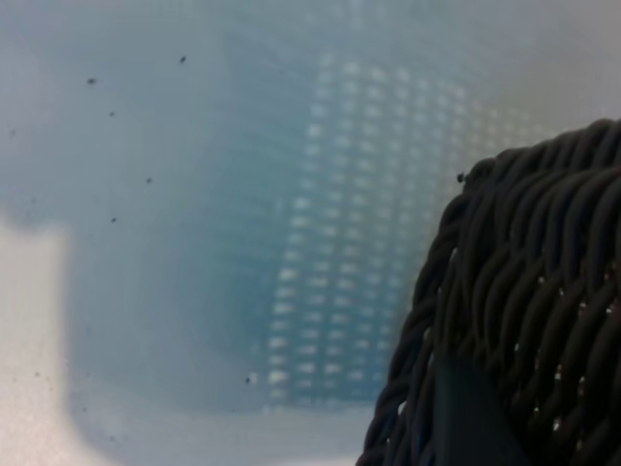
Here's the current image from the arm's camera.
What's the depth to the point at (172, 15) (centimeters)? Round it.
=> about 17 centimeters
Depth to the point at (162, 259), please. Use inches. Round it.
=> about 7 inches
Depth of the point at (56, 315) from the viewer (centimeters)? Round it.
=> about 17 centimeters
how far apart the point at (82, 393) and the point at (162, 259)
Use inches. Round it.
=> about 2 inches
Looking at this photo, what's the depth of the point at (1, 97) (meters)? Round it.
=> about 0.15 meters
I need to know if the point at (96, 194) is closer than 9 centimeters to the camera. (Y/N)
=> N
